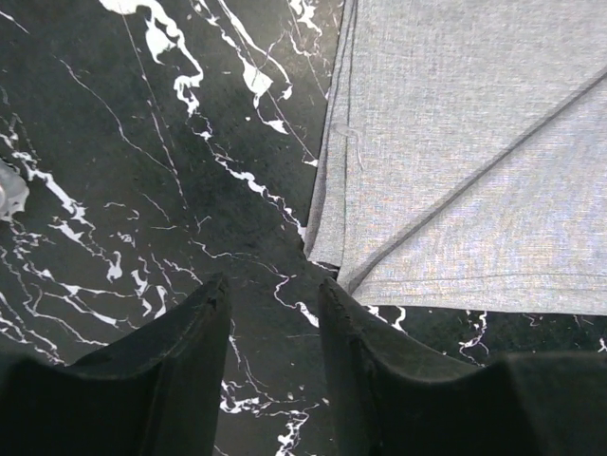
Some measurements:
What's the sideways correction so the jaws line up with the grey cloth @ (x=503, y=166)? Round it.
I'd say 15 cm to the right.
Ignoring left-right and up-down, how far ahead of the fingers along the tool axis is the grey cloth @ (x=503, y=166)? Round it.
Roughly 12 cm.
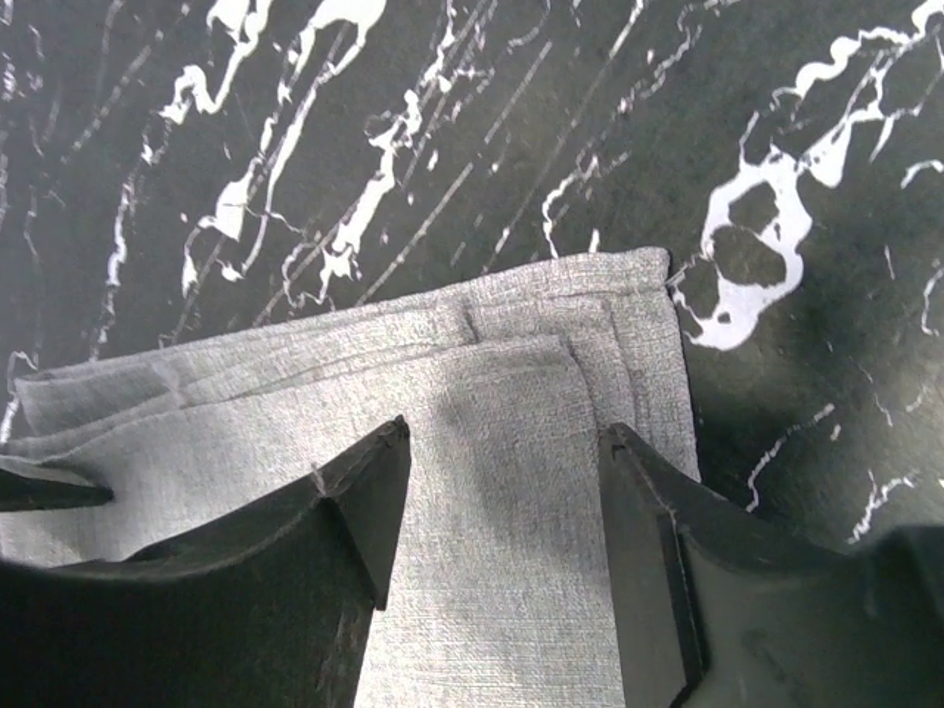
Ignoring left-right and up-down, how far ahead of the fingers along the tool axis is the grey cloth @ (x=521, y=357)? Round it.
Roughly 2 cm.
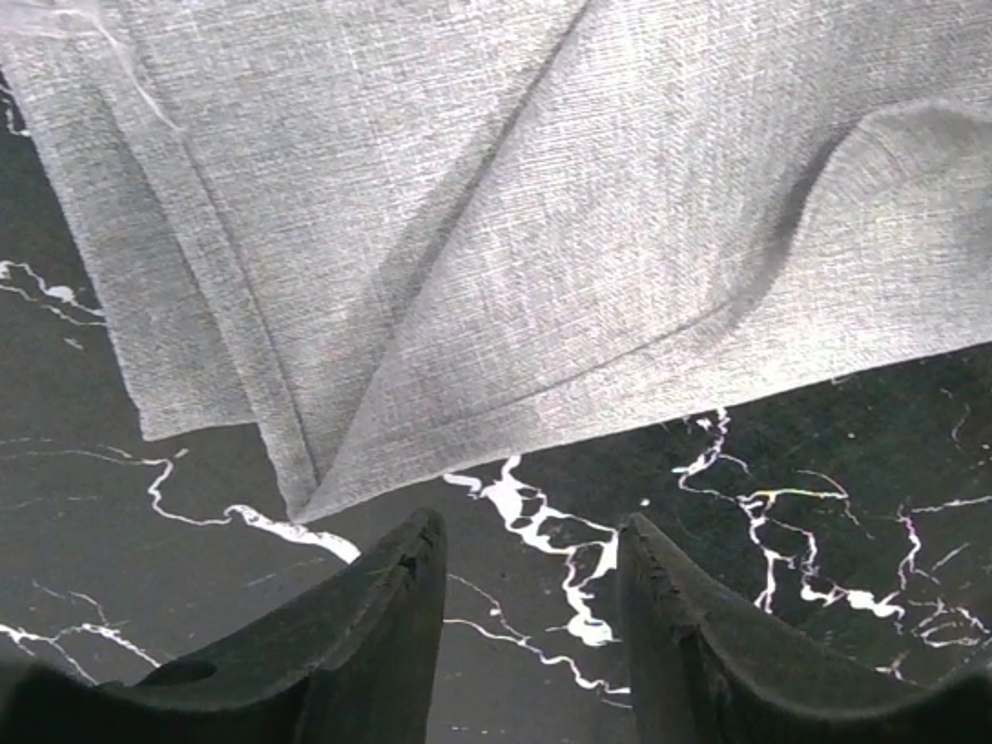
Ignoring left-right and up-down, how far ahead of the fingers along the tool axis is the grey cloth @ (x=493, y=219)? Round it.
Roughly 6 cm.
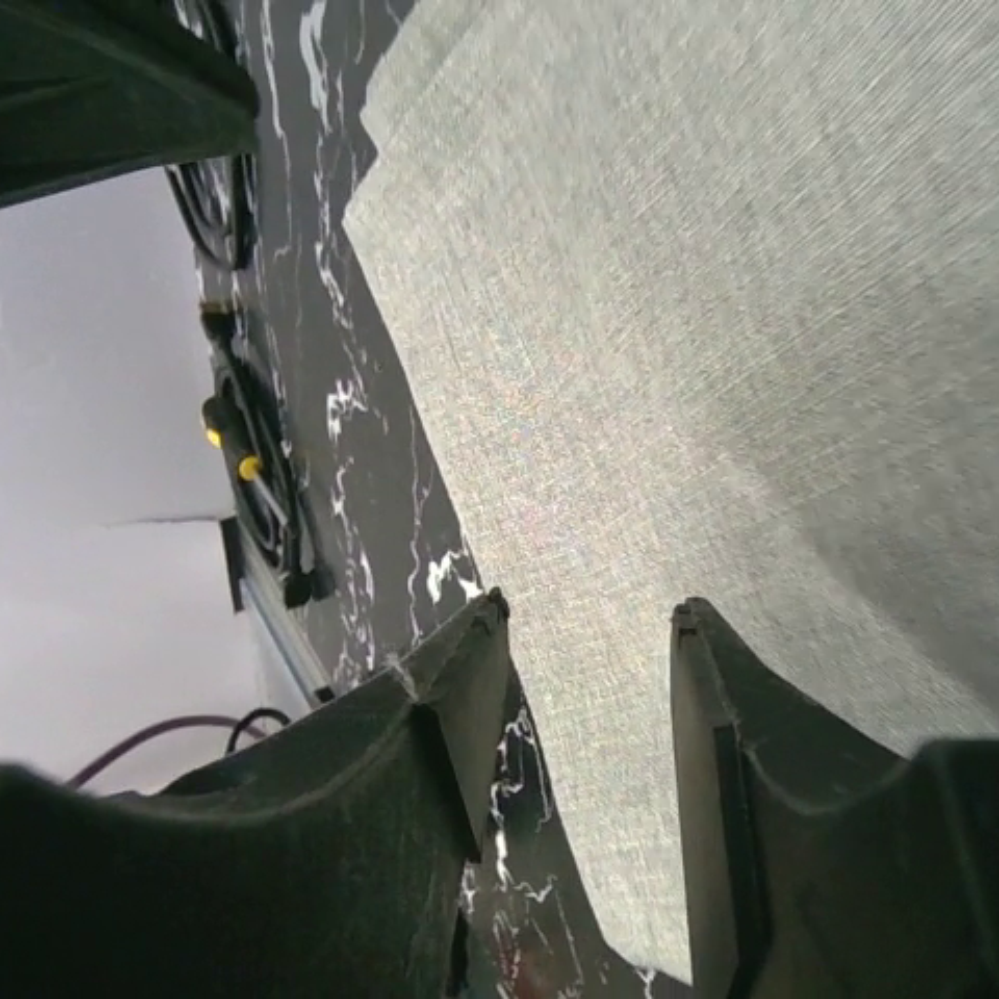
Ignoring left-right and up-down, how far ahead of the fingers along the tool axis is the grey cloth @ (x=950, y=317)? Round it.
Roughly 2 cm.
